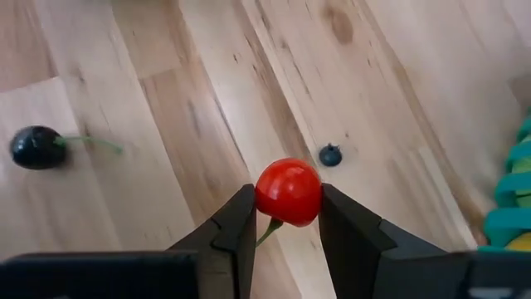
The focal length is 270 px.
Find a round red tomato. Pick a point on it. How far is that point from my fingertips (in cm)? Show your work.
Where the fingertips would meet: pixel (292, 198), depth ≈ 11.0 cm
Round red tomato: pixel (288, 191), depth ≈ 9.6 cm
Ahead = object depth − fingertip depth = 9.6 − 11.0 = -1.4 cm
Right of the fingertips ≈ -0.3 cm
Down from the fingertips ≈ -0.5 cm
Total distance = √(ahead² + right² + down²) = √((-1.4)² + (-0.3)² + (-0.5)²) = 1.5 cm
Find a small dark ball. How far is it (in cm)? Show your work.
Location: (37, 154)
Opposite edges: (38, 125), (38, 169)
Span in pixels = 169 − 125 = 44 px
Actual span ≈ 2.4 cm
Distance = focal length × actual span ÷ span in pixels = 270 × 2.4 ÷ 44 = 14.7 cm
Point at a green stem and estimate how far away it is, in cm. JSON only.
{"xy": [61, 140], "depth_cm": 15.4}
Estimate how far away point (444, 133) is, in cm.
20.6
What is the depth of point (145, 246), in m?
0.16
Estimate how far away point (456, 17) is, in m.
0.23
